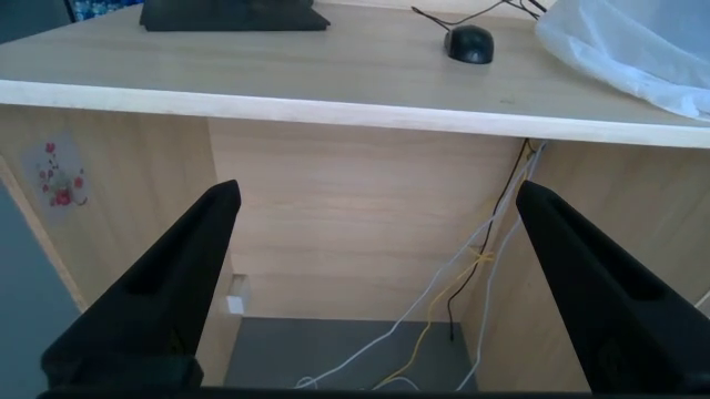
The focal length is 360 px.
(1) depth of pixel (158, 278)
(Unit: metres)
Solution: 0.086 metres
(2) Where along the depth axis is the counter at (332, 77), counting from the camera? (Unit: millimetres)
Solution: 287 millimetres
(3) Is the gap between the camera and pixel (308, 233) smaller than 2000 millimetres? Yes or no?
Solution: yes
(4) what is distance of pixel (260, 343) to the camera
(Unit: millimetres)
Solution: 1108 millimetres
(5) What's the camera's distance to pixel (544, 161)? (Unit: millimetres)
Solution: 758 millimetres
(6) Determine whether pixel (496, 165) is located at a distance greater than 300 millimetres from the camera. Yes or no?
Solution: yes
